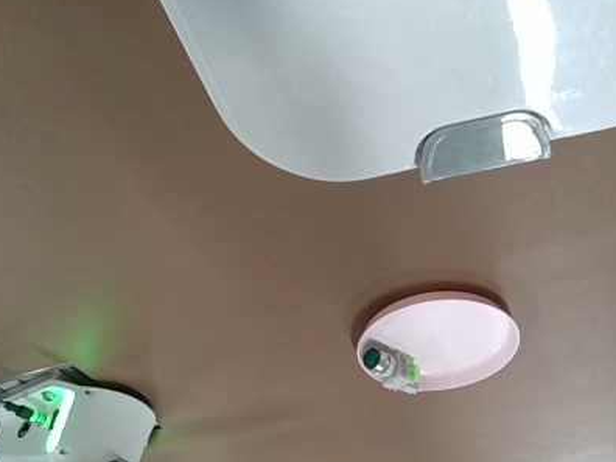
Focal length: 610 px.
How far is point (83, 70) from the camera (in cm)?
41.4
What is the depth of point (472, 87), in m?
0.267
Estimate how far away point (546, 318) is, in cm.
66.1
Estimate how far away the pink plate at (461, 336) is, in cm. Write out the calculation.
Physical size ~ 17.9 cm
Edge pixels: (356, 348), (519, 333)
Size in pixels = sqrt((519 - 356)**2 + (348 - 333)**2) = 164 px
Distance = focal length * physical size / size in pixels = 610 * 17.9 / 164 = 66.6 cm
